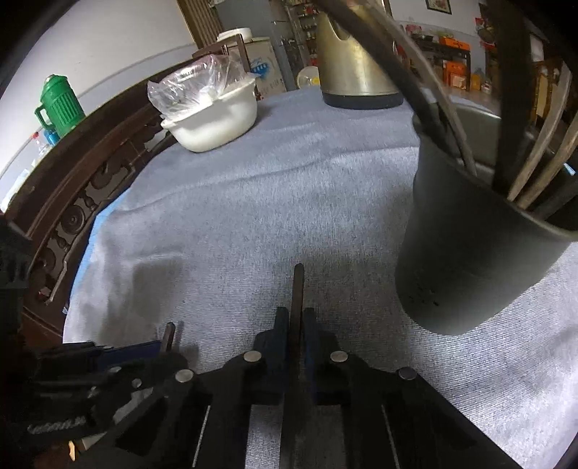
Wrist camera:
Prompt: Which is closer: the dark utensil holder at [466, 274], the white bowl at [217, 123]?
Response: dark utensil holder

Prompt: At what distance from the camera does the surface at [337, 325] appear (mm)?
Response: 126

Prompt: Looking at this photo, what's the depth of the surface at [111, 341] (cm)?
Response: 15.4

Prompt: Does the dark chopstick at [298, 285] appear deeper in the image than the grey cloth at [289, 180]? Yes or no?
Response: No

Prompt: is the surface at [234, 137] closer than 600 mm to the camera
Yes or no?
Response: Yes

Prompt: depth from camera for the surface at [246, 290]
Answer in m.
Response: 0.156

